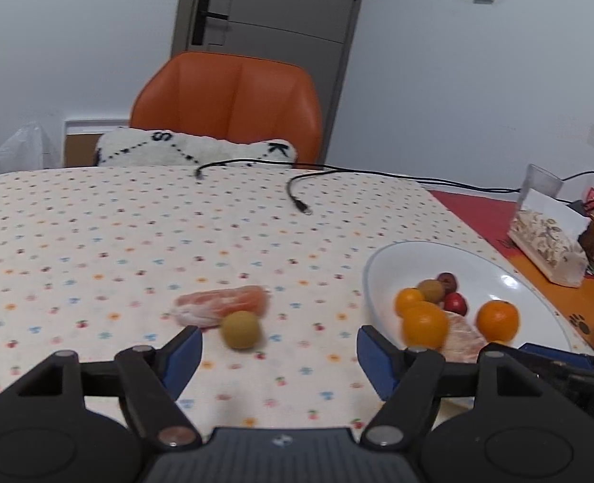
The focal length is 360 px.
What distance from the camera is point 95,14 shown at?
113.1cm

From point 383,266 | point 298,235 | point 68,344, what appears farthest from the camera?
point 298,235

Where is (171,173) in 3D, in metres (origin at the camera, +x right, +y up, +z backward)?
(-0.172, 0.095, -0.462)

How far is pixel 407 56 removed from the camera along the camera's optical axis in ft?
4.16

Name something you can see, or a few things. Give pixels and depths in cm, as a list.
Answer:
- small green-brown fruit (241,329): 22.2 cm
- white plate (490,263): 33.3 cm
- tissue pack (547,235): 44.0 cm
- orange chair (228,106): 85.5 cm

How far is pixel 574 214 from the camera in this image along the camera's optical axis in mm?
426

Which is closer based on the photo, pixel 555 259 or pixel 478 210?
pixel 555 259

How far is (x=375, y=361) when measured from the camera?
0.388ft

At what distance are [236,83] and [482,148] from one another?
767 mm

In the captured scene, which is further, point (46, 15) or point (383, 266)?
point (46, 15)

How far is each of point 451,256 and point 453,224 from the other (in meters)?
0.19

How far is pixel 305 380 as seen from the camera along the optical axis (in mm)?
219

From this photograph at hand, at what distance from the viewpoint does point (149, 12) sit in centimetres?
123.1

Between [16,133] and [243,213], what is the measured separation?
136.6 cm

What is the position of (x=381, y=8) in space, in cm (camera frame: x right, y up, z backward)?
(40.8, 109.2, -137.2)

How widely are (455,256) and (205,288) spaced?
24.6 cm

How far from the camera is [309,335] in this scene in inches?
10.06

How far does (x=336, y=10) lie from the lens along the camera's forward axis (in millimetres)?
1515
